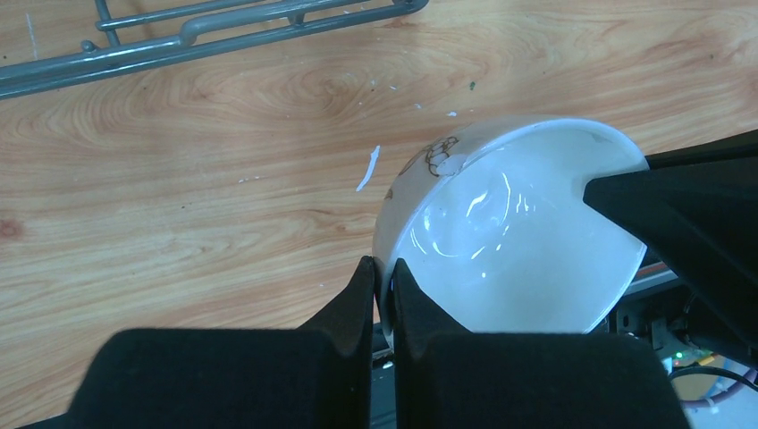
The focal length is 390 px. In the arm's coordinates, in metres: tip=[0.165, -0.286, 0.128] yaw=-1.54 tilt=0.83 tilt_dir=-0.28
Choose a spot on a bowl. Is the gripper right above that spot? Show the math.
Bowl: at (522, 261)
Spot straight below the gripper: (332, 229)
Offset right in the picture ≈ 0.073 m
Offset up in the picture ≈ -0.004 m
Picture right, in the arm's axes = (cos(yaw), sin(yaw)) = (cos(-1.54), sin(-1.54)) = (0.031, -1.000)
Picture up, in the arm's axes = (-sin(yaw), cos(yaw)) = (1.000, 0.031)
Move = offset right · picture right + offset up · picture up = 0.073 · (0.031, -1.000) + (-0.004) · (1.000, 0.031) = (-0.002, -0.073) m
Goal = tip + move = (0.165, -0.286) + (-0.002, -0.073) = (0.163, -0.359) m
Length of the move = √((-0.002)² + (-0.073)²) = 0.073 m
Lined up (within 0.02 m)? 0.073 ≥ 0.02, so no
